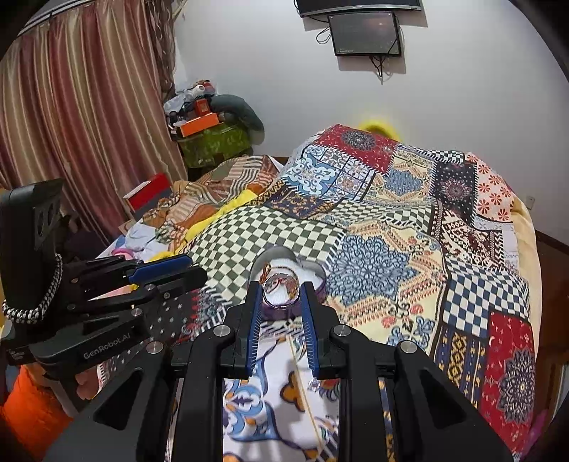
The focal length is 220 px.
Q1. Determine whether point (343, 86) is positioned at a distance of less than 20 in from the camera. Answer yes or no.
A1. no

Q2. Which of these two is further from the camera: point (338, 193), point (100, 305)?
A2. point (338, 193)

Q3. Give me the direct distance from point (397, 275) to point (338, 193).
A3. 11.8 in

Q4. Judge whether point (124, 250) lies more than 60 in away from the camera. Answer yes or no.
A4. no

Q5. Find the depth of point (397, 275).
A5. 9.9 in

